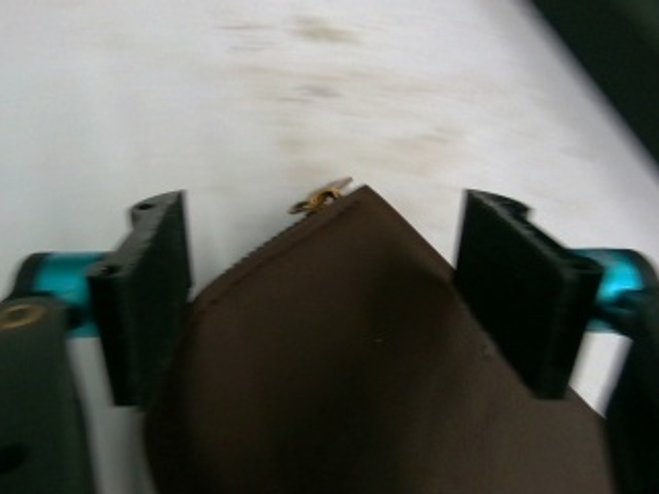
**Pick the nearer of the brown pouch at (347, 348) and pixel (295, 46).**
The brown pouch at (347, 348)

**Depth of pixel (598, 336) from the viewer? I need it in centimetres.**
14.3 centimetres

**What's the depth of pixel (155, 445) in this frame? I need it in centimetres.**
8.8 centimetres

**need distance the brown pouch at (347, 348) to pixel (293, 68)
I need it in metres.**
0.106 metres

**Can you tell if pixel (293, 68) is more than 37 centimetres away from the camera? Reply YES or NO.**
NO

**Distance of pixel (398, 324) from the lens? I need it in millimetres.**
115 millimetres

